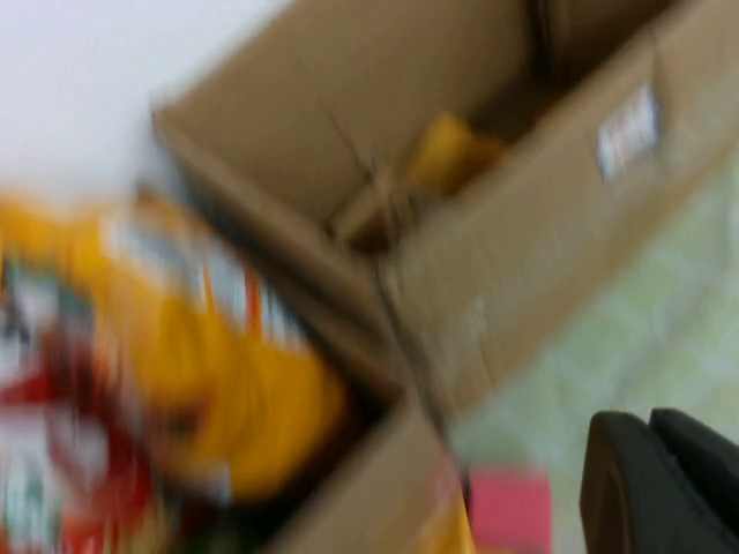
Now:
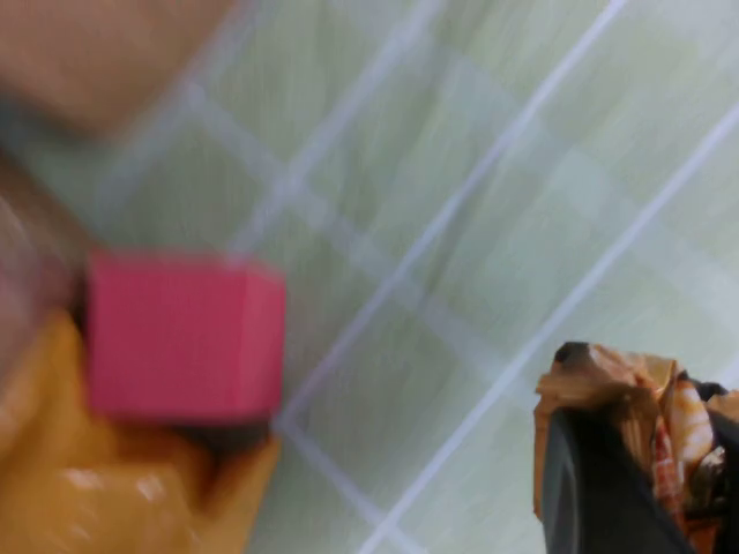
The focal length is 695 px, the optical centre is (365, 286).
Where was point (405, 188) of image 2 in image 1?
[589, 400]
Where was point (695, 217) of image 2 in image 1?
out of view
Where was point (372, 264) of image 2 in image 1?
[570, 447]
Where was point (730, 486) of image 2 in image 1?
on the gripper
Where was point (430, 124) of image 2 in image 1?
[601, 362]
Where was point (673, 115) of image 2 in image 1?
out of view
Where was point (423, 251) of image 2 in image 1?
hidden
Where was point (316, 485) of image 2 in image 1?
out of view
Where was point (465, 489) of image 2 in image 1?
out of view
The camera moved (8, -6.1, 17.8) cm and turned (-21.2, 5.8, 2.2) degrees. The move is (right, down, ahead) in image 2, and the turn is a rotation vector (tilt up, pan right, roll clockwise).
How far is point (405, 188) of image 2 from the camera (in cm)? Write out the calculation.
Same point in image 1: (589, 400)
Lens distortion: small
Corrected for the turn = (589, 400) rotated by (21.2, -5.8, -2.2) degrees = (514, 133)
Shift in x = 514 - 405 = 109 px
Pixels from centre = 514 - 365 = 149 px
Depth = (focal length × move right - pixels from centre × move ahead) / shift = (695 × 8 - 149 × 17.8) / 109 = (5560 - 2652.2) / 109 = 2907.8 / 109 = 26.7 cm
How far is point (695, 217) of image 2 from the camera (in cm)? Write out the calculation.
Same point in image 1: out of view, so can't triangulate
Depth by eye ≈ 26.5 cm
